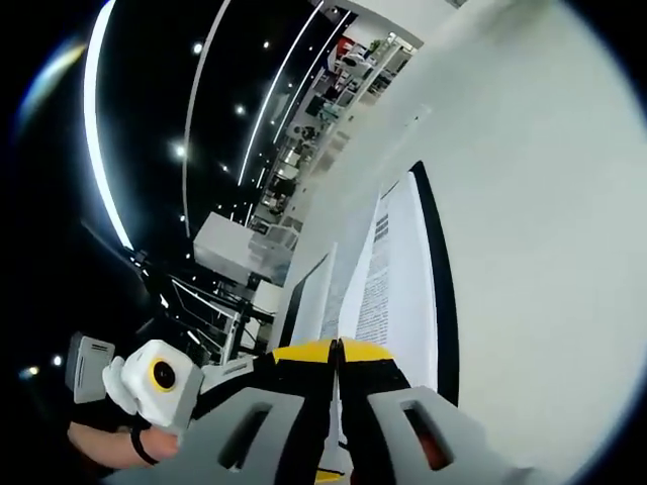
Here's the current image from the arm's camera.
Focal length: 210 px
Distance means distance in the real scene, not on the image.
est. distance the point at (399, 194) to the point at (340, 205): 284 mm
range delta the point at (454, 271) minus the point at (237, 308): -522 mm
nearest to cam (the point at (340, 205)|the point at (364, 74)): the point at (340, 205)
